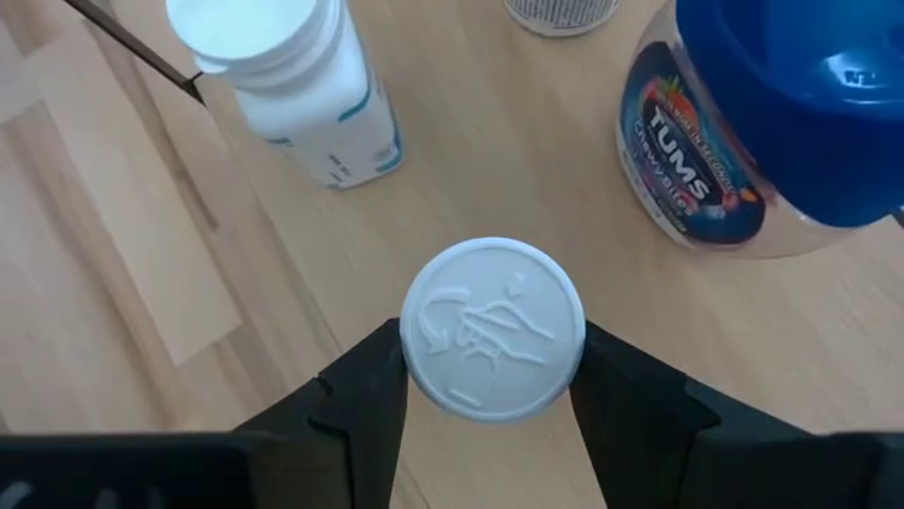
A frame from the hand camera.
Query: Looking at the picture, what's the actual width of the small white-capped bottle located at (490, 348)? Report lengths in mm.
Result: 38 millimetres
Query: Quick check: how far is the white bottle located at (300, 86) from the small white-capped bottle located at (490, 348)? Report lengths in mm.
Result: 83 millimetres
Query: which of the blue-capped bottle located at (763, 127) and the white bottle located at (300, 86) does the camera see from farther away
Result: The white bottle
